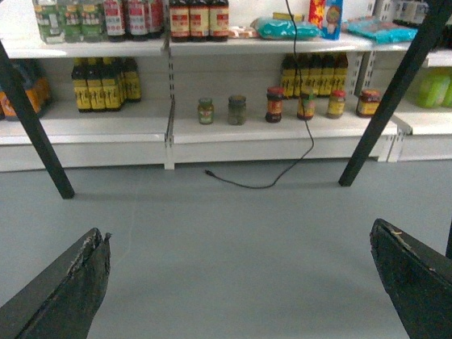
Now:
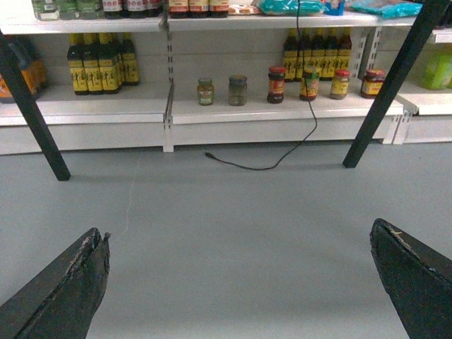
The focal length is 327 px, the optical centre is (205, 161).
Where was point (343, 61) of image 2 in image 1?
[340, 79]
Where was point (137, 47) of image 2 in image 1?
[139, 65]
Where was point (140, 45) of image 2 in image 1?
[142, 64]
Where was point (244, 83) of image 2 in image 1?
[243, 104]
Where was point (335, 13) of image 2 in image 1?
[331, 37]
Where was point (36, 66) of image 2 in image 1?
[41, 84]
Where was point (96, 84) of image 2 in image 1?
[99, 102]
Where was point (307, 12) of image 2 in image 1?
[304, 37]
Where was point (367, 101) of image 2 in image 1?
[363, 121]
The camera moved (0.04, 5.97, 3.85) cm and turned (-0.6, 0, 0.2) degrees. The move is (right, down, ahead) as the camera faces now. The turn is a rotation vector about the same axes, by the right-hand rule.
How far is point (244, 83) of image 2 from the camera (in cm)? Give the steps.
Same point in image 1: (243, 104)
Lens distortion: small
Corrected for the turn = (243, 104) rotated by (0.6, 0, -0.2) degrees = (243, 100)
Disparity in y = 100 - 83 = 17 px
Pixels from centre = 100 - 161 = -61 px
Depth = (focal length × move down - pixels from centre × move ahead) / disparity = (327 × 5.97 - (-61) × 3.85) / 17 = (1952.19 - (-234.85)) / 17 = 2187.04 / 17 = 128.6 cm
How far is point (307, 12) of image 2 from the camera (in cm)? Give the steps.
Same point in image 1: (304, 37)
Lens distortion: small
Corrected for the turn = (304, 37) rotated by (0.6, 0, -0.2) degrees = (304, 33)
Disparity in y = 33 - 12 = 21 px
Pixels from centre = 33 - 161 = -128 px
Depth = (focal length × move down - pixels from centre × move ahead) / disparity = (327 × 5.97 - (-128) × 3.85) / 21 = (1952.19 - (-492.8)) / 21 = 2444.99 / 21 = 116.4 cm
